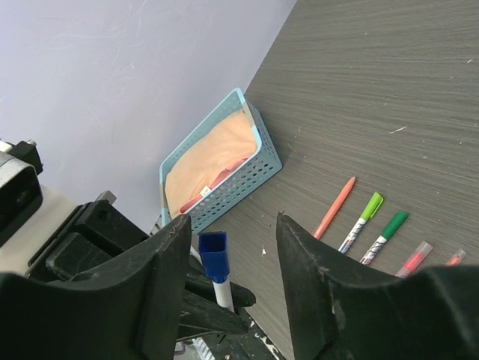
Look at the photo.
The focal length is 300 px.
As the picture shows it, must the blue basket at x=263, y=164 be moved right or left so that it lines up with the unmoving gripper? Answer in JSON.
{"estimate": "left"}

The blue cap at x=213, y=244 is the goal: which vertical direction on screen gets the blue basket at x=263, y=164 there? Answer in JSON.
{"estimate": "down"}

